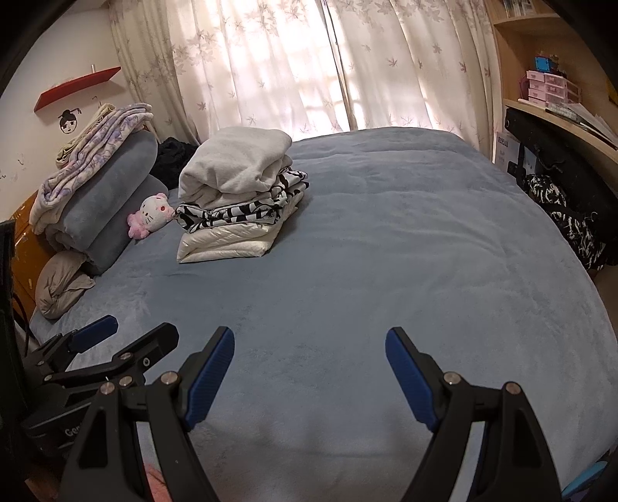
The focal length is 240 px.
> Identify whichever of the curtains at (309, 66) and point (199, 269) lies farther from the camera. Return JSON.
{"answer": "curtains at (309, 66)"}
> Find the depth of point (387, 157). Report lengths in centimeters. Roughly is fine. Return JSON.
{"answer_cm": 84}
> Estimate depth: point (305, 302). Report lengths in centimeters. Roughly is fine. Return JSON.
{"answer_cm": 43}
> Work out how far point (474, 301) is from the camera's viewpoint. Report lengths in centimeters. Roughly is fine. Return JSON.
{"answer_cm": 34}
